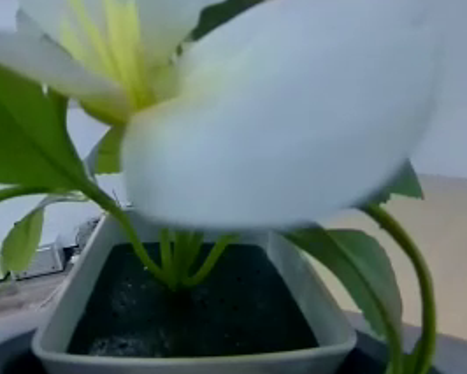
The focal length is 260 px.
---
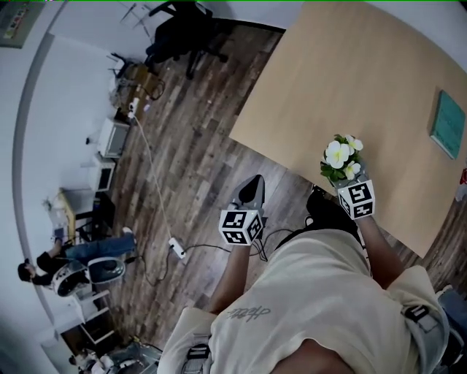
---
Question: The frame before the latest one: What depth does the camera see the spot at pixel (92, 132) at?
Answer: 1.97 m

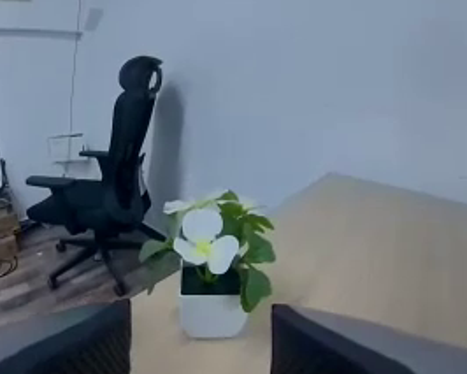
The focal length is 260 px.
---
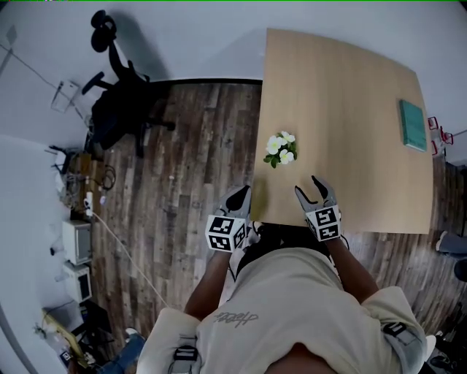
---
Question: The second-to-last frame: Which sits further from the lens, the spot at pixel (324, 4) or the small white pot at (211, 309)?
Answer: the spot at pixel (324, 4)

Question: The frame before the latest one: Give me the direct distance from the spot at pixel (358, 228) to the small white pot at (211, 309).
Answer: 0.38 m

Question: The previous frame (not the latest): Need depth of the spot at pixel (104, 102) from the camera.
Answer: 1.65 m

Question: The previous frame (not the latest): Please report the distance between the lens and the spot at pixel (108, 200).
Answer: 1.12 m

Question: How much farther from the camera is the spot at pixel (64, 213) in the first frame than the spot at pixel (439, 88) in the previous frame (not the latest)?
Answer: 1.31 m

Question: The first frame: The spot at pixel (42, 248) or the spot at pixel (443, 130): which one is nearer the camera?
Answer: the spot at pixel (443, 130)

